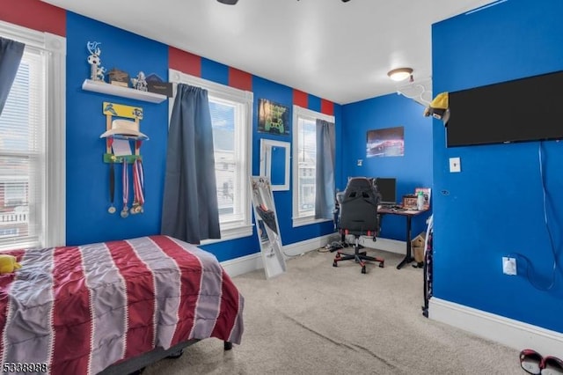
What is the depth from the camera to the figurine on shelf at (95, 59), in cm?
238.3
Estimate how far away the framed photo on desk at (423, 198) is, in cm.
410.7
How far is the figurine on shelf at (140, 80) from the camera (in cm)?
261.7
